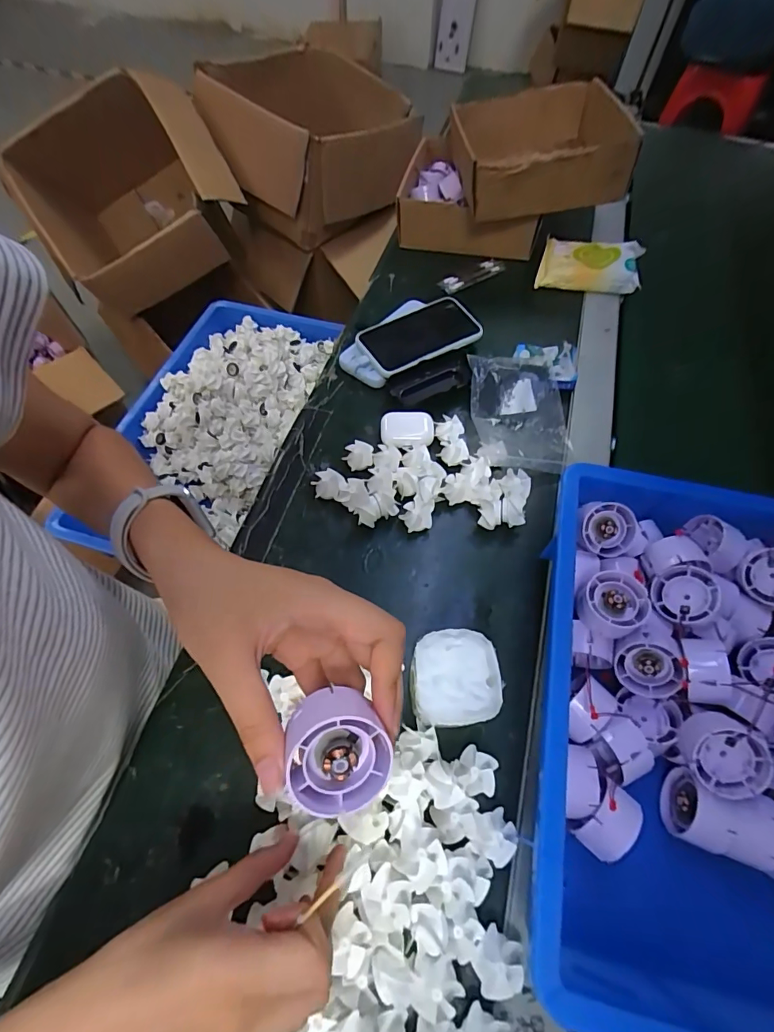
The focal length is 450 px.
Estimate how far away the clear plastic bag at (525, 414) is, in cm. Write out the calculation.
Opposite edges: (517, 360), (518, 468)
Physical size parallel to the image plane ~ 12.1 cm
Size in pixels = sqrt((518 - 517)**2 + (468 - 360)**2) = 108 px
Depth = focal length * physical size / size in pixels = 450 * 12.1 / 108 = 50.4 cm
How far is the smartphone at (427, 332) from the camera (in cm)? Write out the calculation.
Opposite edges: (369, 358), (472, 315)
Physical size parallel to the image plane ~ 14.1 cm
Size in pixels = sqrt((472 - 369)**2 + (358 - 315)**2) = 112 px
Depth = focal length * physical size / size in pixels = 450 * 14.1 / 112 = 56.7 cm
